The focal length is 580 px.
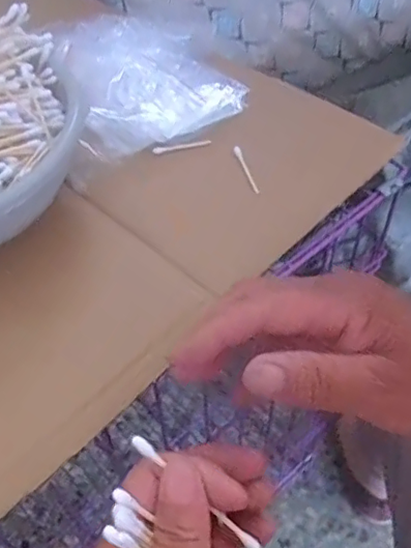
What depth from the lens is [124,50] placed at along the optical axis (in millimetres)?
468

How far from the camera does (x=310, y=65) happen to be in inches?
34.35

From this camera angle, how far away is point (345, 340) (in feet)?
0.804

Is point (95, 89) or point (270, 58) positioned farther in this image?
point (270, 58)

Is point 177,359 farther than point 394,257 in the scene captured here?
No

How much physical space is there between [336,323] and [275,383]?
0.036 metres

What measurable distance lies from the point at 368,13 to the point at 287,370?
0.747 meters

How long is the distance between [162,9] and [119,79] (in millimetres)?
366

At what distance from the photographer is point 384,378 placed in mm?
238

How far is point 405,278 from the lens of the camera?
0.833 metres

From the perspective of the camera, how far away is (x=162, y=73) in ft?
1.451

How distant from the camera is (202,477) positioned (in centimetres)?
24.2

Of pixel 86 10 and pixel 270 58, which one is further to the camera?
pixel 270 58

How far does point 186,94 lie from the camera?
16.99 inches

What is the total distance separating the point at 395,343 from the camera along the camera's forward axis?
0.786ft

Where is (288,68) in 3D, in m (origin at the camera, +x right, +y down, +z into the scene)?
(0.124, -0.307, 0.863)

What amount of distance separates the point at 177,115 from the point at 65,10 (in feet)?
1.069

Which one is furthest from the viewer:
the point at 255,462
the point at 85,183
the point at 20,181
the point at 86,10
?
the point at 86,10

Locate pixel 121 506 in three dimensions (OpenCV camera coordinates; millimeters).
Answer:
(-33, 91, 227)

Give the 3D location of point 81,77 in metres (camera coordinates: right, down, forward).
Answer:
(-0.097, -0.154, 0.447)

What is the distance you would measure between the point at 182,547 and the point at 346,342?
0.341 ft

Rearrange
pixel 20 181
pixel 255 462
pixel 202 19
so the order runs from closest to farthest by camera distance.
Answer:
pixel 255 462 → pixel 20 181 → pixel 202 19

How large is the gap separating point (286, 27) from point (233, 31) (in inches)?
3.10
